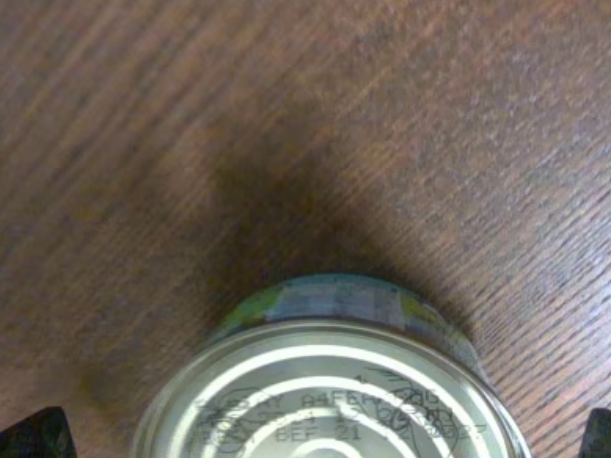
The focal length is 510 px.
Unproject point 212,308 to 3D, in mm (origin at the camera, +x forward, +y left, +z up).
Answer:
(123, 22, -19)

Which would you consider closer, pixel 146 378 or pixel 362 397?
pixel 362 397

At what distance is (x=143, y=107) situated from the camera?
4.57 inches

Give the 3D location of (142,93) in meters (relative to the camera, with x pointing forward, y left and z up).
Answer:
(0.116, 0.036, 0.030)

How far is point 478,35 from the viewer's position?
104 mm

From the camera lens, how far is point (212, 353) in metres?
0.089

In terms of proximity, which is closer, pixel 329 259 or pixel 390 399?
pixel 390 399

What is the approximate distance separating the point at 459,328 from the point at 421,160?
0.038m

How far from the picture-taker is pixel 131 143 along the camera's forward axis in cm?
11.8

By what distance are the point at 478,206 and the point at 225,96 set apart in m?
0.060

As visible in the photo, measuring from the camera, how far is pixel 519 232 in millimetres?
110

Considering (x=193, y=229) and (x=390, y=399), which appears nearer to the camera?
(x=390, y=399)

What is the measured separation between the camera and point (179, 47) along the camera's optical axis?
0.113 meters

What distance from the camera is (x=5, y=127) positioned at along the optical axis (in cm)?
12.1

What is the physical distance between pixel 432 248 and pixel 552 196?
0.028 m

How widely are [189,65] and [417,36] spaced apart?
0.049m

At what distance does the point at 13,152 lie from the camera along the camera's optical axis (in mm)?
122

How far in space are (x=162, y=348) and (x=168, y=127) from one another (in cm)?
5.4

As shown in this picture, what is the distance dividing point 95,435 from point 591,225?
132mm

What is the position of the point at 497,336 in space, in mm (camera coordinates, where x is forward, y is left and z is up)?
(115, -44, -25)

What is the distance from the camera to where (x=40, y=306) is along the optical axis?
12.9 cm
